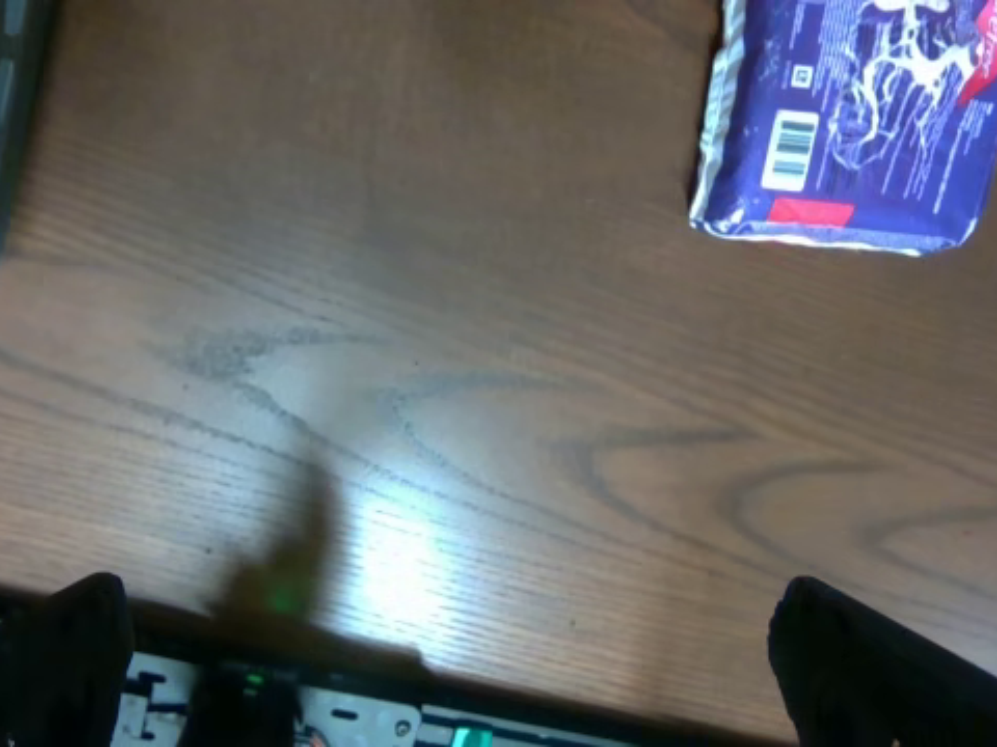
Question: Give the distance from the end effector fingertips to the blue packet. Answer in cm.
Answer: I estimate 31.8 centimeters.

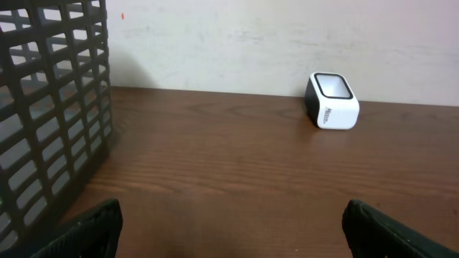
Question: Give the distance from the end effector fingertips to the basket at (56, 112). Answer in cm.
Answer: I estimate 20.8 centimeters.

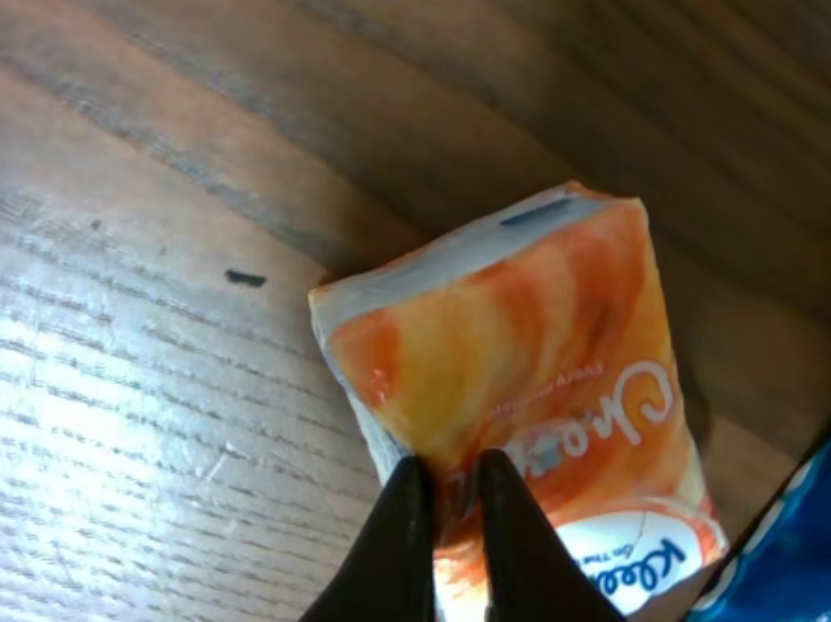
Question: Give the distance from the end effector fingertips to the packet at (496, 345). Answer in cm.
Answer: I estimate 2.8 centimeters.

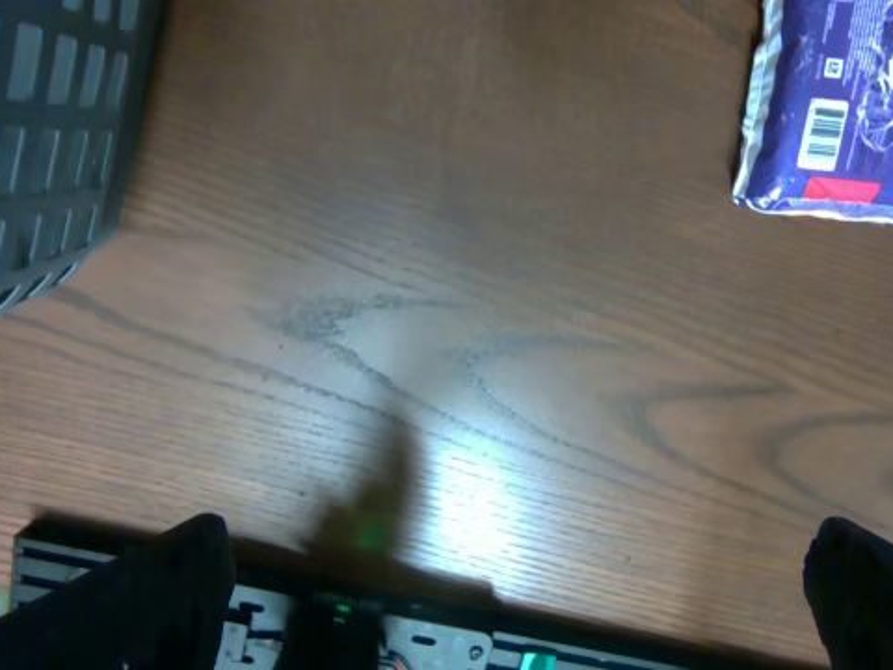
Question: Give the distance from the end effector fingertips to the barcode. Answer in cm.
Answer: I estimate 28.7 centimeters.

